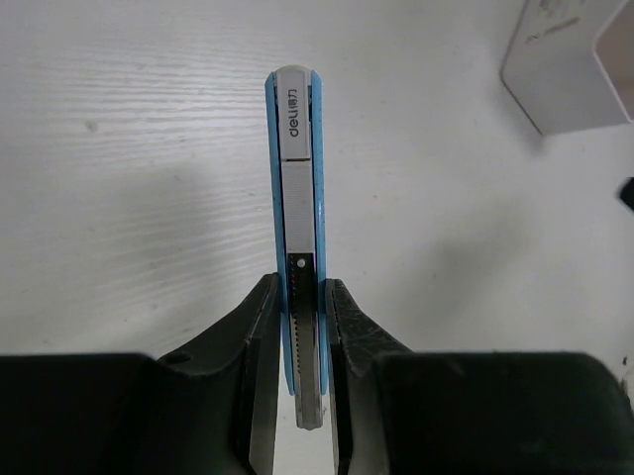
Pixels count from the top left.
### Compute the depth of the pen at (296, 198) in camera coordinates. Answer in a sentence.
I'd say 13.6 cm.

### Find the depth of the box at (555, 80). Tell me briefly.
Somewhere near 30.6 cm.

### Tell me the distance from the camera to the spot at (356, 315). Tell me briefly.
Estimated at 10.1 cm.

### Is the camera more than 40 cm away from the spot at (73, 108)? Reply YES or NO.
NO

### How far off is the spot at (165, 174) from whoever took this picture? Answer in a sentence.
It's about 18.4 cm away.

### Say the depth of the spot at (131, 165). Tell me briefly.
17.6 cm.

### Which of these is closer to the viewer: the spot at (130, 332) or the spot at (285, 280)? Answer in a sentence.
The spot at (285, 280) is closer to the camera.

